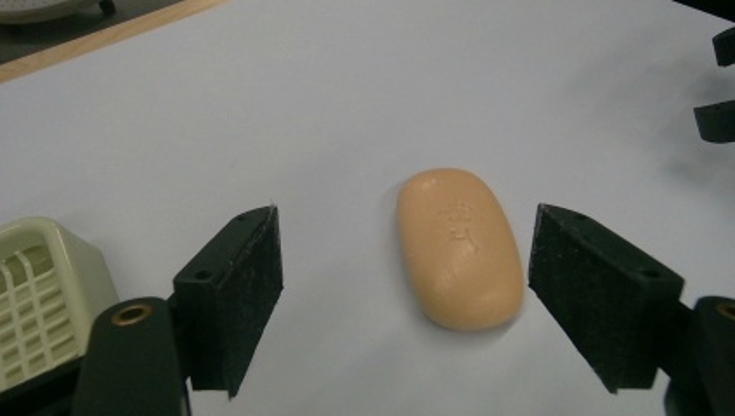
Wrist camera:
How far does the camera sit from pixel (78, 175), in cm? 24.2 cm
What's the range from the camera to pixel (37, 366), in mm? 162 mm
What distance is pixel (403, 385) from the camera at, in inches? 6.6 in
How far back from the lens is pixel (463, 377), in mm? 170 mm
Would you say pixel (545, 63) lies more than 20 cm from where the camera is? yes
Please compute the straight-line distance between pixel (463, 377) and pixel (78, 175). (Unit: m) 0.260 m
